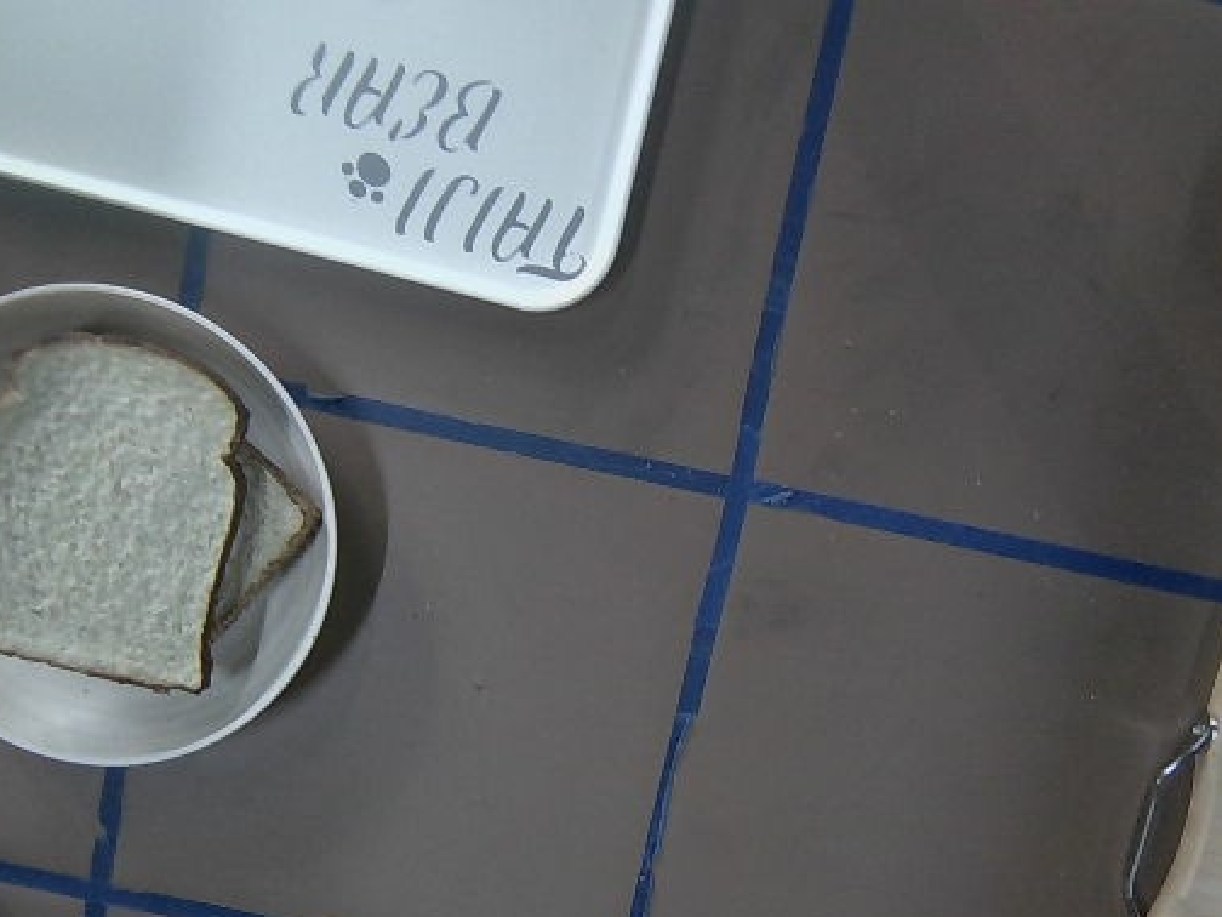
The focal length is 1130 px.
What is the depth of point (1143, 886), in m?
0.506
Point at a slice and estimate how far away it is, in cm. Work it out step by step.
Pixel: (95, 498)
Opposite edges: (64, 666), (132, 343)
Size in pixels = √((132 - 64)² + (666 - 343)²) = 330 px
Actual size ≈ 13.3 cm
Distance from the camera = focal length · actual size / size in pixels = 1130 · 13.3 / 330 = 45.5 cm
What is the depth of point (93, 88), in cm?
46.7
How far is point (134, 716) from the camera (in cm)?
49.4
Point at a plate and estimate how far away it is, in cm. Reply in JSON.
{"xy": [59, 714], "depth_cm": 49.2}
